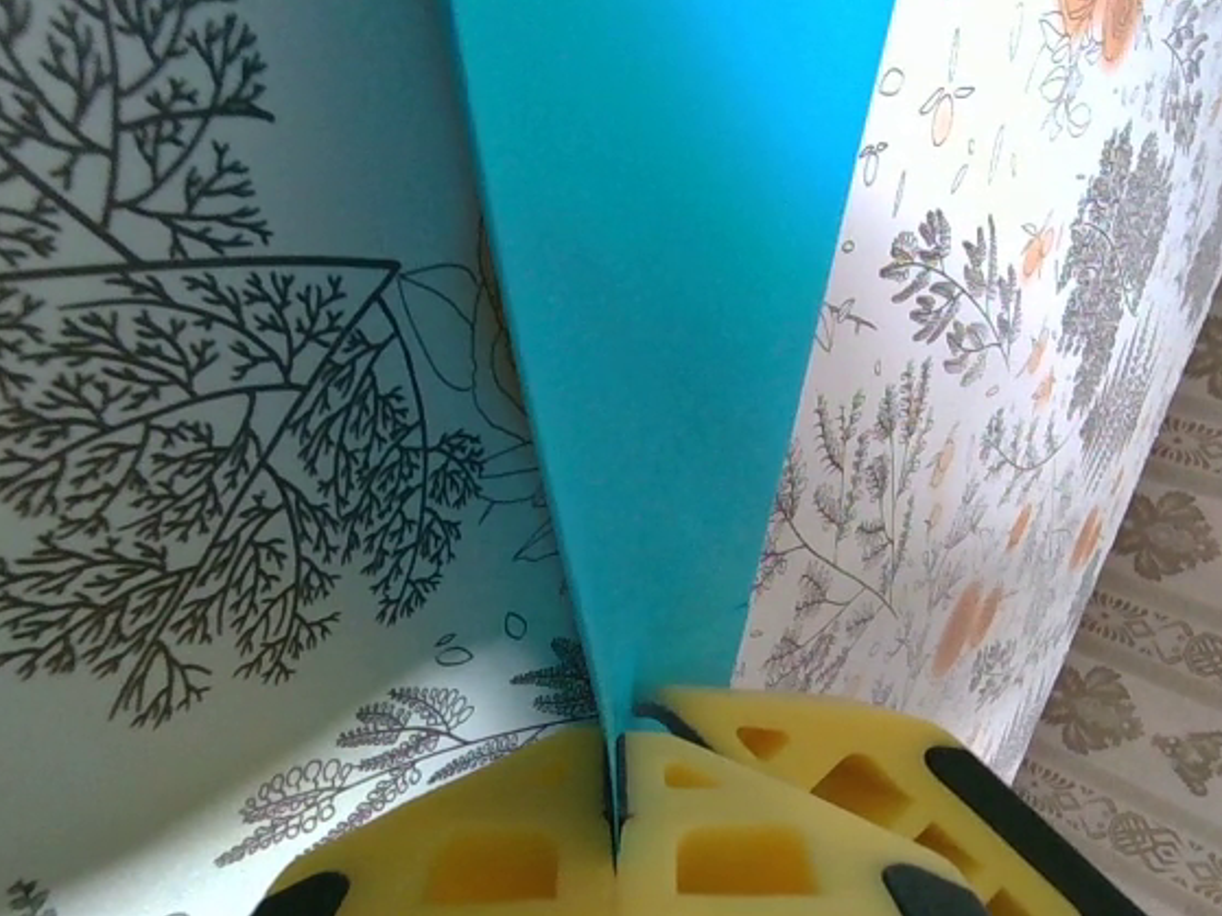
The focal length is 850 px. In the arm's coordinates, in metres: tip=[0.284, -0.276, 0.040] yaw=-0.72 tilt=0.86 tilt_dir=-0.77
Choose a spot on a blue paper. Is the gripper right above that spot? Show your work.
Blue paper: at (656, 265)
Where the gripper would land: (461, 673)
Gap right in the image: about 0.032 m
Gap up in the image: about 0.047 m
Image right, in the arm's axes = (cos(yaw), sin(yaw)) = (cos(-0.72), sin(-0.72)) = (0.752, -0.659)
Image up, in the arm's axes = (-sin(yaw), cos(yaw)) = (0.659, 0.752)
Move = gap right * image right + gap up * image up = 0.032 * (0.752, -0.659) + 0.047 * (0.659, 0.752) = (0.055, 0.014) m
New position = tip + move = (0.284, -0.276) + (0.055, 0.014) = (0.339, -0.262) m
Length of the move = sqrt(0.055^2 + 0.014^2) = 0.057 m
Lined up (within 0.02 m)? 0.057 >= 0.02, so no
